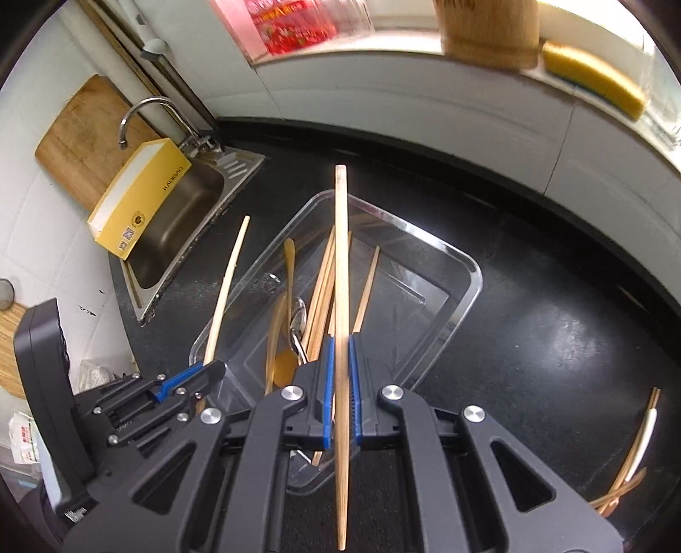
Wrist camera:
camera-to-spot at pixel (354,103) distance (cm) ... 29
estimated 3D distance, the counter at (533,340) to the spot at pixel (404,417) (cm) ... 22
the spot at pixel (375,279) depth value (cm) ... 28
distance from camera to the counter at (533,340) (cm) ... 20
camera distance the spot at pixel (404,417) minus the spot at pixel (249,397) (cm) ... -20
